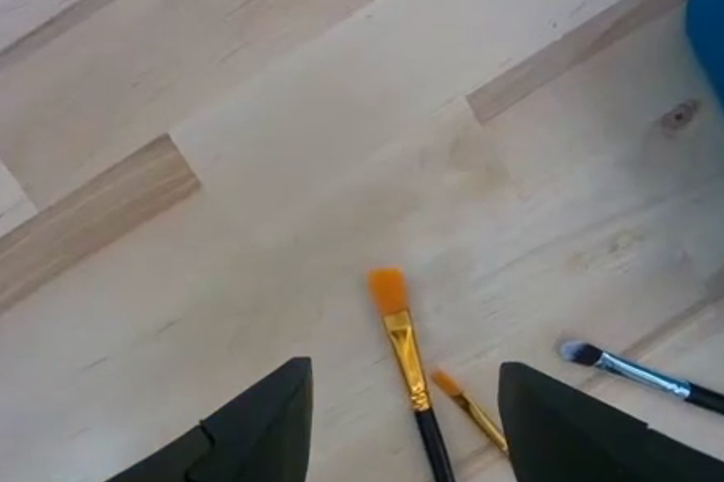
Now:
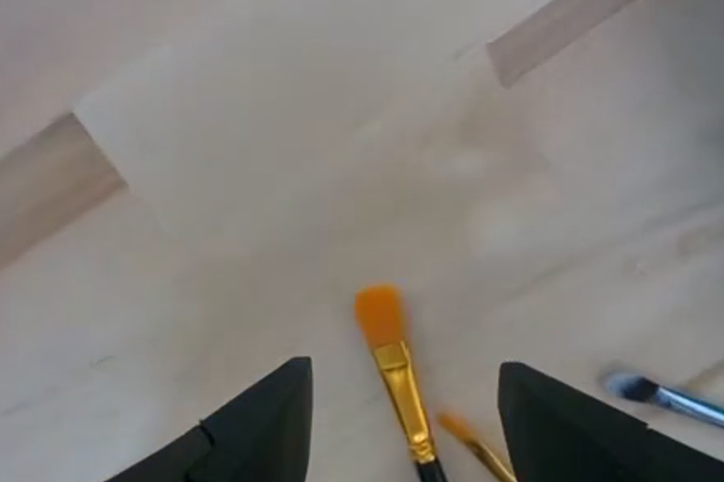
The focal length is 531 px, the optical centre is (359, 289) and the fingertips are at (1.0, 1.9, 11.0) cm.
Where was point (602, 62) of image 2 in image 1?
[548, 111]
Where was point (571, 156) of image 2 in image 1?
[528, 176]
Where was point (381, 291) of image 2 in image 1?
[388, 272]
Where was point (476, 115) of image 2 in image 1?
[459, 145]
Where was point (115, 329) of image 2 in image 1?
[181, 299]
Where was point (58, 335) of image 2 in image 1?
[136, 303]
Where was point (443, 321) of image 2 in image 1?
[436, 296]
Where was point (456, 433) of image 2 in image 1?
[447, 388]
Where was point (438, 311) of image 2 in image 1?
[433, 288]
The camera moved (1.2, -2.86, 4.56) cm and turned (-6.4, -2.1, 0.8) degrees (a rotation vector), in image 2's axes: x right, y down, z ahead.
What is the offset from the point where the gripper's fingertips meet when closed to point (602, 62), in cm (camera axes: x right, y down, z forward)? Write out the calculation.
Match in image 1: (548, 111)
Lens distortion: small
Corrected for the turn = (548, 111) rotated by (6.4, 2.1, -0.8) degrees = (577, 36)
Shift in y = 36 − 62 = -26 px
Pixels from centre = 36 − 289 = -253 px
Depth = (focal length × move down − pixels from centre × move ahead) / shift = (531 × (-2.86) − (-253) × 4.56) / (-26) = (-1518.66 − (-1153.68)) / (-26) = -364.98 / (-26) = 14.0 cm
Right of the camera = (x − centre x) × depth / focal length = (602 − 359) × 14.0 / 531 = 6.4 cm
Down from the camera = (y − centre y) × depth / focal length = (62 − 289) × 14.0 / 531 = -6.0 cm
Offset = (right, down, depth) − fingertips = (6.4, -6.0, 14.0) − (1.0, 1.9, 11.0) = (5.4, -7.9, 3.0) cm
Would the fingertips close on that exact spot? no
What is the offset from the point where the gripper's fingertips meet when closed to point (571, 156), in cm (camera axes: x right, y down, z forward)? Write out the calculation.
Match in image 1: (528, 176)
Lens distortion: small
Corrected for the turn = (528, 176) rotated by (6.4, 2.1, -0.8) degrees = (553, 108)
Shift in y = 108 − 156 = -48 px
Pixels from centre = 108 − 289 = -181 px
Depth = (focal length × move down − pixels from centre × move ahead) / shift = (531 × (-2.86) − (-181) × 4.56) / (-48) = (-1518.66 − (-825.36)) / (-48) = -693.3 / (-48) = 14.4 cm
Right of the camera = (x − centre x) × depth / focal length = (571 − 359) × 14.4 / 531 = 5.7 cm
Down from the camera = (y − centre y) × depth / focal length = (156 − 289) × 14.4 / 531 = -3.6 cm
Offset = (right, down, depth) − fingertips = (5.7, -3.6, 14.4) − (1.0, 1.9, 11.0) = (4.7, -5.5, 3.4) cm
Would the fingertips close on that exact spot? no
